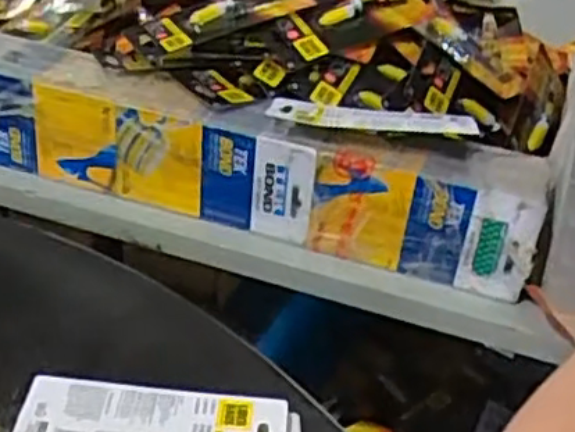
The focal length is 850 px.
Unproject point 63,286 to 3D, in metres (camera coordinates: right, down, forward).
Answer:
(-0.162, 0.051, 0.605)

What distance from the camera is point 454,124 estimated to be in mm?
646

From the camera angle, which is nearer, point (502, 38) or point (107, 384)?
point (107, 384)

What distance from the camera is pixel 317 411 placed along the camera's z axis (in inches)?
21.21

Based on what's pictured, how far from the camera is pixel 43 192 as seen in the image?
71.0cm

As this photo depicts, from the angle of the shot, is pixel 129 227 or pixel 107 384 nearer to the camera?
pixel 107 384

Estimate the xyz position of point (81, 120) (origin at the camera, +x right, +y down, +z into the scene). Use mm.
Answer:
(-167, -78, 681)

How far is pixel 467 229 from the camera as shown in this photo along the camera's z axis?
62.5 cm

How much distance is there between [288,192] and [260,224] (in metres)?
0.04

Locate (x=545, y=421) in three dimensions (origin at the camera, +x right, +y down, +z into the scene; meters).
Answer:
(0.116, 0.093, 0.385)

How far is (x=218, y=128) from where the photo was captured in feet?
2.12

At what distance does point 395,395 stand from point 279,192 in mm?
361

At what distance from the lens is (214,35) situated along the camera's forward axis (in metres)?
0.72

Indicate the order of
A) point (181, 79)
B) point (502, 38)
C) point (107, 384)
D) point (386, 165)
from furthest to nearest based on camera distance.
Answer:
point (502, 38), point (181, 79), point (386, 165), point (107, 384)

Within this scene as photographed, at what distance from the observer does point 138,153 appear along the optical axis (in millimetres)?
683

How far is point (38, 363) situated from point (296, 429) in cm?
18.2

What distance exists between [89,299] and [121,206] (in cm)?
11.8

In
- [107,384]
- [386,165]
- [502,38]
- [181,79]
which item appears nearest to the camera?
[107,384]

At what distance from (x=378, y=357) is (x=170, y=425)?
46.9cm

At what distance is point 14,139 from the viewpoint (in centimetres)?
70.9

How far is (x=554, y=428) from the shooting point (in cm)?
38.0

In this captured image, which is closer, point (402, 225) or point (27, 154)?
point (402, 225)

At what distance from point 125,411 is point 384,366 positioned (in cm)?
47.8
